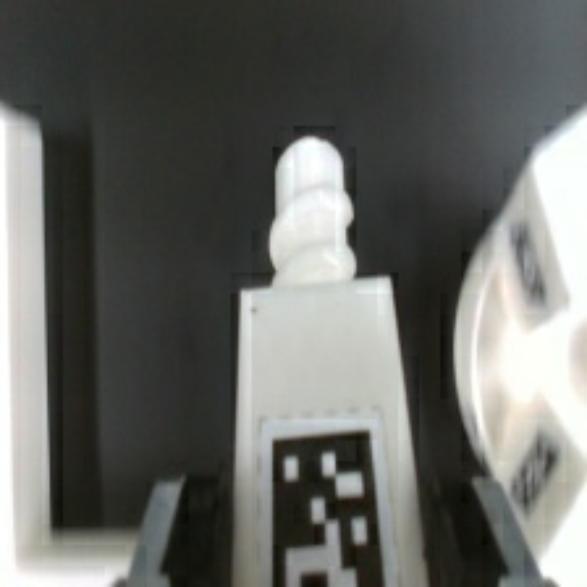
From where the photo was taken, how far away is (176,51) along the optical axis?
0.260 metres

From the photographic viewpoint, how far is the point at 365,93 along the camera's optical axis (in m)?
0.248

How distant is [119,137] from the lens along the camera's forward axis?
262mm

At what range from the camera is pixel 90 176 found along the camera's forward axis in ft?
0.861

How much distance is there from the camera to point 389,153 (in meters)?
0.246

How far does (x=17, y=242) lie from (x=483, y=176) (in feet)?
0.879

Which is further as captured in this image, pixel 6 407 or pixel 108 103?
pixel 108 103

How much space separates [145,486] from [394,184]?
182 mm

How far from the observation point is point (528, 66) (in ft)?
0.790

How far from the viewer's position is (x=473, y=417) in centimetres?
22.0

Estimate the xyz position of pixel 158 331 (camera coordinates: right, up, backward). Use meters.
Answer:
(-0.086, -0.015, -0.256)

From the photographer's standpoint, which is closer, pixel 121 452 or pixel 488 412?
pixel 488 412

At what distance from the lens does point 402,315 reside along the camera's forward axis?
0.243 metres

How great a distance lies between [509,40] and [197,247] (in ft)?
0.648

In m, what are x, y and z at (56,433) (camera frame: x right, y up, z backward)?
(-0.151, -0.051, -0.260)

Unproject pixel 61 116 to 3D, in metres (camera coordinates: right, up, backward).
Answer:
(-0.151, 0.062, -0.265)

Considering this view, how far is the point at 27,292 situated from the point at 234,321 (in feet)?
0.397

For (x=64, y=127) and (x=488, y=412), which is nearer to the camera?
(x=488, y=412)

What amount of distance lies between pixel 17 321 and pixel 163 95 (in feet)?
0.365

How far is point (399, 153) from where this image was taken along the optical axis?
24.5 centimetres

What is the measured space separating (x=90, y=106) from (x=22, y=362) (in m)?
0.097
